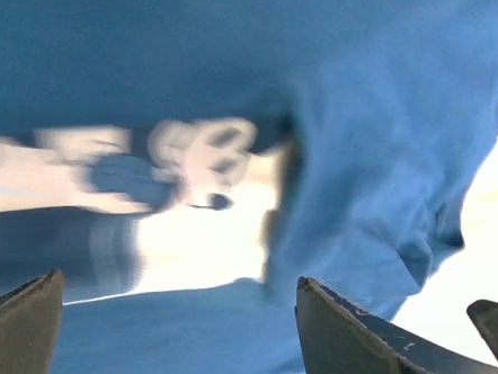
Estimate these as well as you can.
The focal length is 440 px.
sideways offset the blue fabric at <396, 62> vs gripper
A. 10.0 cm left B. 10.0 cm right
B. 10.0 cm right
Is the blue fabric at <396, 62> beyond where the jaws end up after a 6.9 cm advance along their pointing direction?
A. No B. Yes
B. Yes
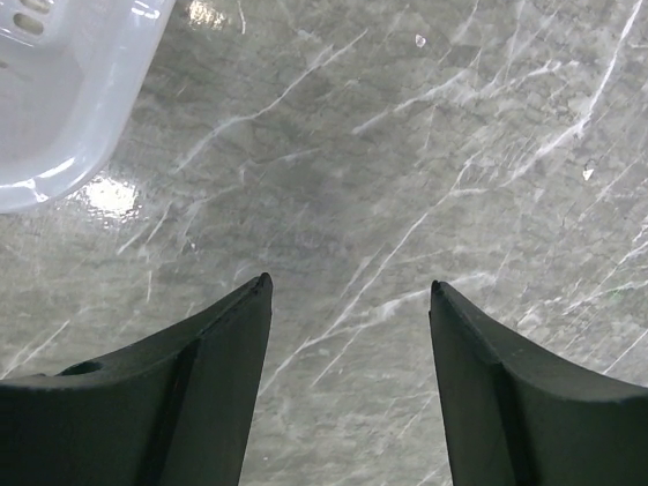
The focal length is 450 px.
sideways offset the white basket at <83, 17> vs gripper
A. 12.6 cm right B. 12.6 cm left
B. 12.6 cm left
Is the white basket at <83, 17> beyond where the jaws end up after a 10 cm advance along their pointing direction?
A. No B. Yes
B. Yes
